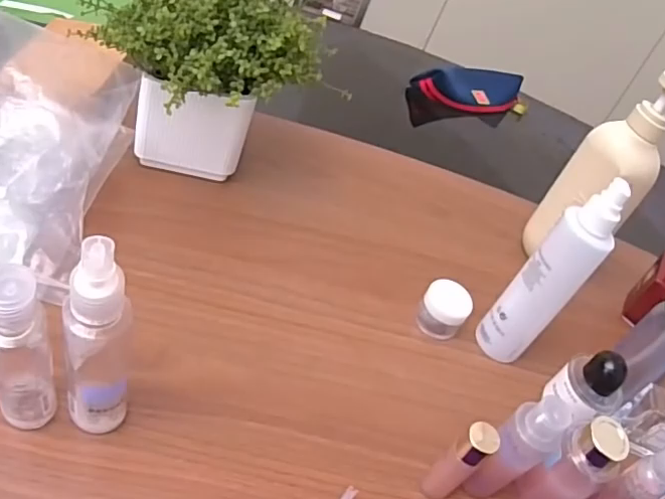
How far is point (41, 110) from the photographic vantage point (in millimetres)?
428

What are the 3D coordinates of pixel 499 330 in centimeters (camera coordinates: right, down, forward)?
(13.6, 6.3, 48.7)

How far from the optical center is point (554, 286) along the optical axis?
1.454ft

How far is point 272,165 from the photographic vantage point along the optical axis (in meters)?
0.588

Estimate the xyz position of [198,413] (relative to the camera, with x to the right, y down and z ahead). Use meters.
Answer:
(-0.087, 0.105, 0.383)

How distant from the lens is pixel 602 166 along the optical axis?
1.734 feet

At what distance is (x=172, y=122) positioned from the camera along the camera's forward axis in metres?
0.499

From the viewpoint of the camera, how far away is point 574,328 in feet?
1.857

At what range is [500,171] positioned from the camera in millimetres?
795

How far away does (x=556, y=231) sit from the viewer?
43.1 centimetres

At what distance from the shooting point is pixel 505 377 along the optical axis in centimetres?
49.3
